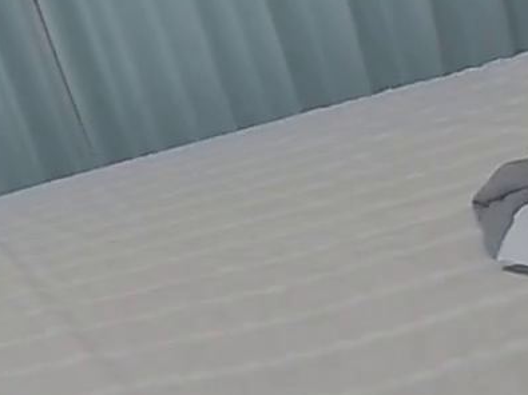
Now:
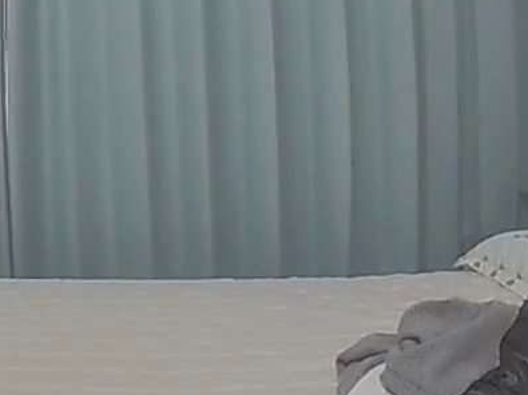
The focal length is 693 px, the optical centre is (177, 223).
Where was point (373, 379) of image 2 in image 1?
[525, 226]
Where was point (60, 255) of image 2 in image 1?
[137, 127]
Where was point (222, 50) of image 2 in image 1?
out of view
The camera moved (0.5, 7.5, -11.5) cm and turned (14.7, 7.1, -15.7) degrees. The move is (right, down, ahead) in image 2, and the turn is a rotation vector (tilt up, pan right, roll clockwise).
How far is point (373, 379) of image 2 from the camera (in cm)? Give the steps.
In image 1: (525, 226)
Lens distortion: too large to triangulate
Depth by eye ≈ 76.5 cm
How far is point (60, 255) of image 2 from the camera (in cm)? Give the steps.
In image 1: (137, 127)
Lens distortion: small
Without the rotation = (137, 127) rotated by (-14.7, -7.1, 15.7) degrees = (54, 284)
Disparity in y = 284 - 255 = 29 px
Pixels from centre = 284 - 223 = 61 px
Depth = (focal length · move down - pixels from centre · move ahead) / disparity = (693 · 7.5 - 61 · (-11.5)) / 29 = (5197.5 - (-701.5)) / 29 = 5899 / 29 = 203.4 cm
